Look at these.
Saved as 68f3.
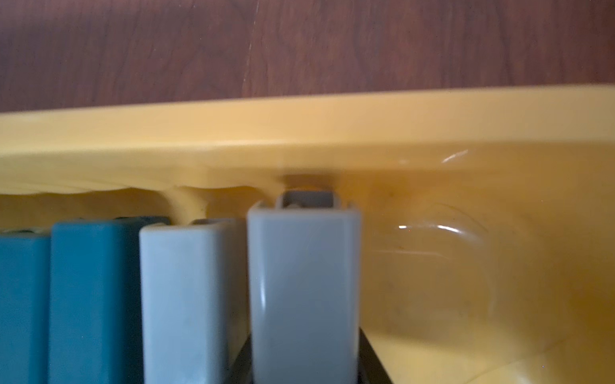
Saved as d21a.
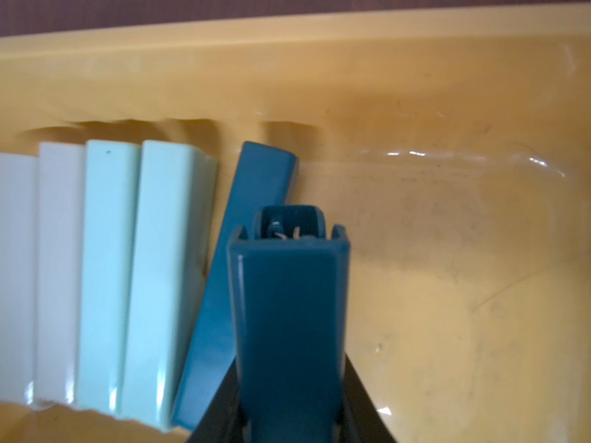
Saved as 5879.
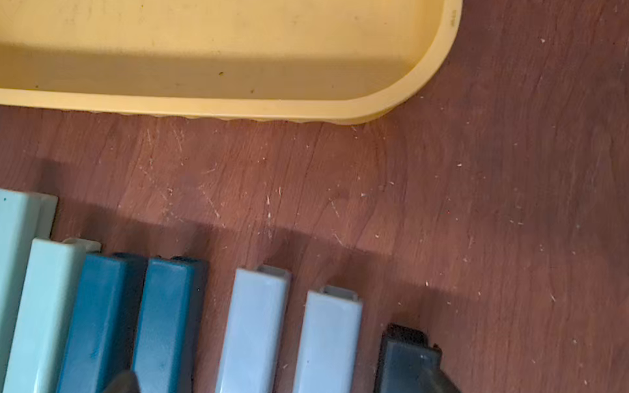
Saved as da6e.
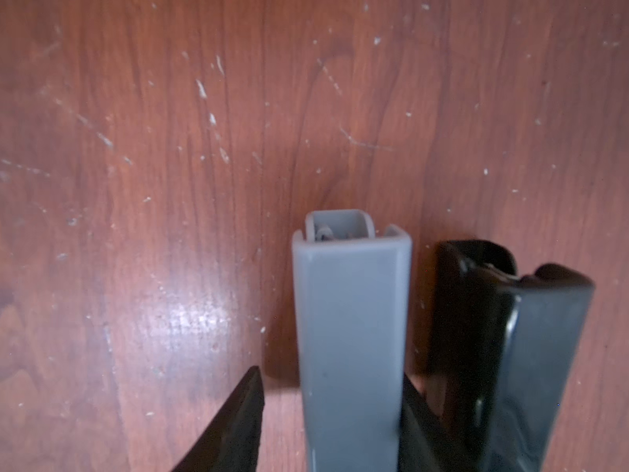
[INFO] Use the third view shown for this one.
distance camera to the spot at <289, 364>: 25.0 centimeters
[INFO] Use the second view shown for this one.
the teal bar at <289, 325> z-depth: 6.4 centimeters
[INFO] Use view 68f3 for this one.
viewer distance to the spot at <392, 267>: 11.0 centimeters
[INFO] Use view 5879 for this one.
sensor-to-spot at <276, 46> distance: 26.8 centimeters
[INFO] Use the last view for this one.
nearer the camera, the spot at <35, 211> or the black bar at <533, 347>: the black bar at <533, 347>
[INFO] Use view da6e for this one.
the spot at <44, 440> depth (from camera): 10.5 centimeters
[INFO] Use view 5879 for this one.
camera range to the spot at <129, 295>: 24.9 centimeters
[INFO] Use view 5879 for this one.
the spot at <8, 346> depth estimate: 25.4 centimeters
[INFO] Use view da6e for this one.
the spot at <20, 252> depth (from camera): 9.0 centimeters
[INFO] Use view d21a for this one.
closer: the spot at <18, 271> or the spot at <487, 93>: the spot at <487, 93>
